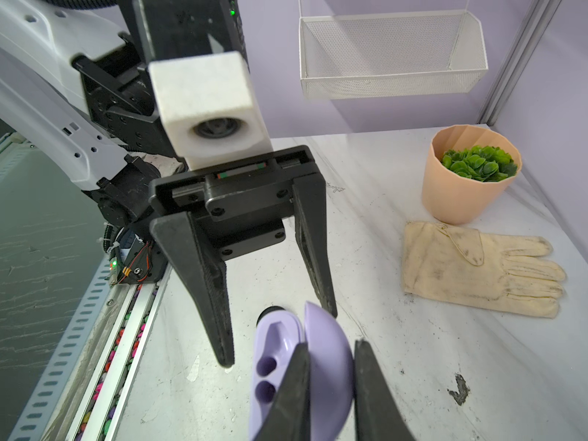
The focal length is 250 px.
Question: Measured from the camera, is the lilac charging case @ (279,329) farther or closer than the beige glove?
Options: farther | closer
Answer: closer

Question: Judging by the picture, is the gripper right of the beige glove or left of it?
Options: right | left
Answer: left

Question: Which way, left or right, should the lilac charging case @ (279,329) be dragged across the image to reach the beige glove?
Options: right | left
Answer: right

